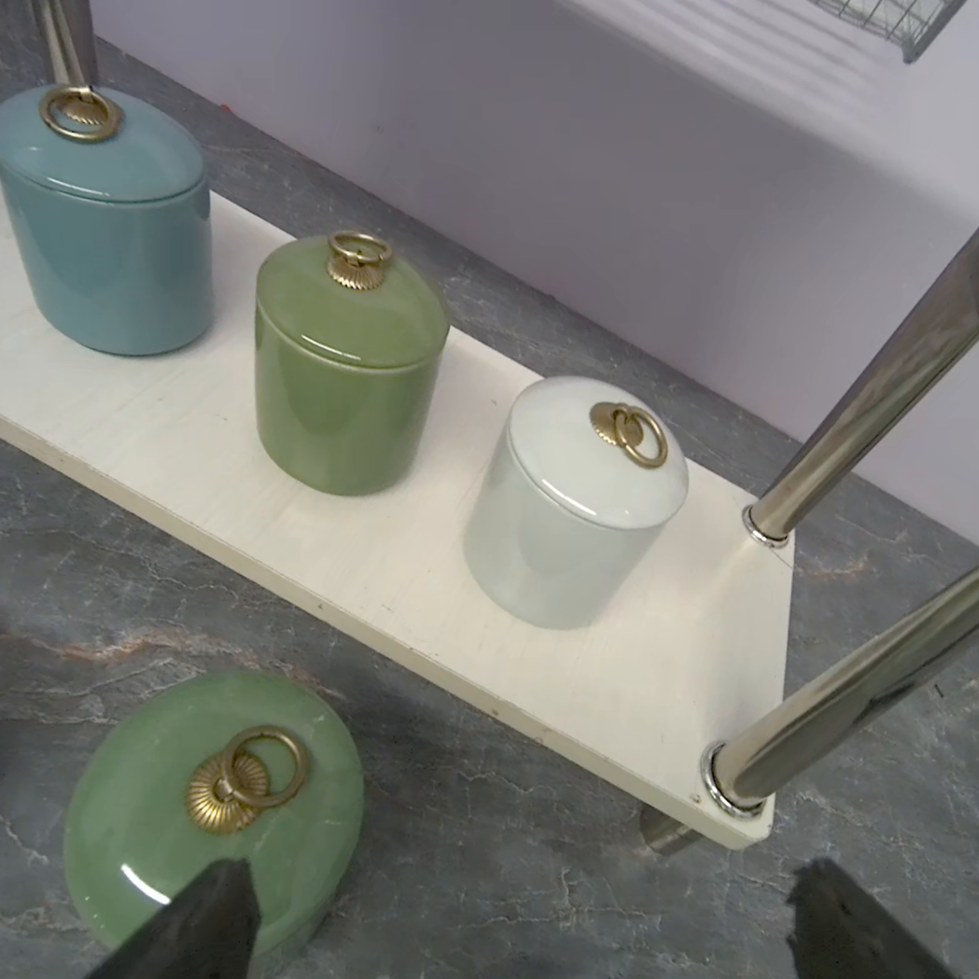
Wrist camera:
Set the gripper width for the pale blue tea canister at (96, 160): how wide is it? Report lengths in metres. 0.077 metres
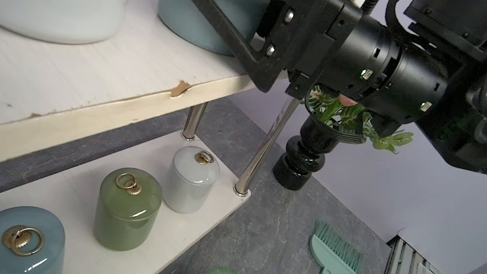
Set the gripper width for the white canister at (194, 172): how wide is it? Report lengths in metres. 0.066 metres
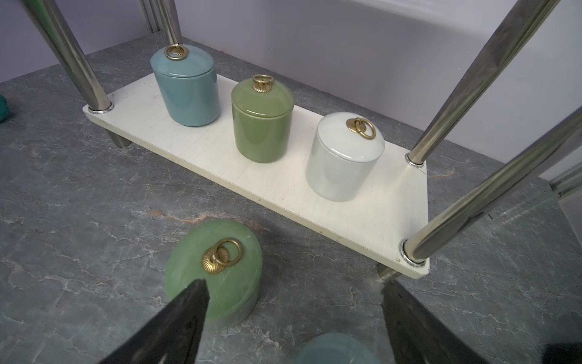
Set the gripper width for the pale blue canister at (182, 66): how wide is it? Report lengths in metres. 0.075 metres
